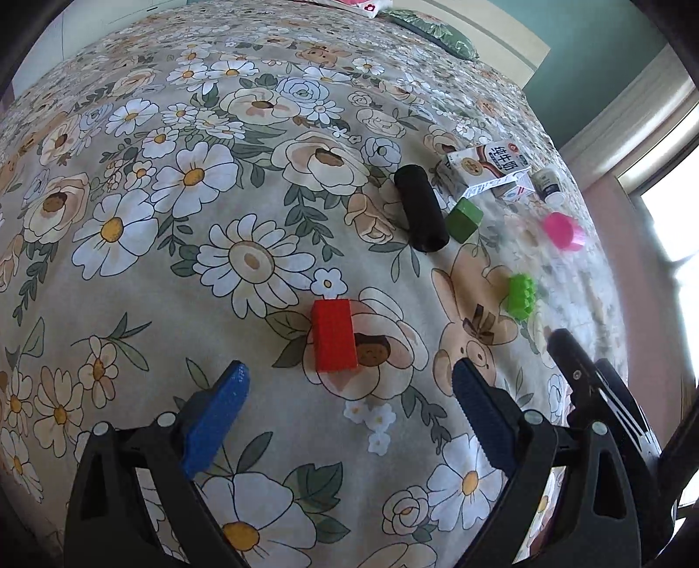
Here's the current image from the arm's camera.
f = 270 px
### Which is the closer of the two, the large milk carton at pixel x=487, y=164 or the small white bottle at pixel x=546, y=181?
The large milk carton.

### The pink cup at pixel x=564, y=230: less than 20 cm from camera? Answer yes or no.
No.

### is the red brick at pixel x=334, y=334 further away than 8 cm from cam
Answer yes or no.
Yes.

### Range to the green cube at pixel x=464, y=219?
23.0 cm.

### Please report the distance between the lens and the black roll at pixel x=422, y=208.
21.8 cm.

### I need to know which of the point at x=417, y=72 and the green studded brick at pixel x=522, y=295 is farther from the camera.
The point at x=417, y=72.

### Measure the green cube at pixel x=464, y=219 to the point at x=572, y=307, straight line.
23.2 cm.

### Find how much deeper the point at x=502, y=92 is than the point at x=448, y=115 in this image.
44.0 cm.

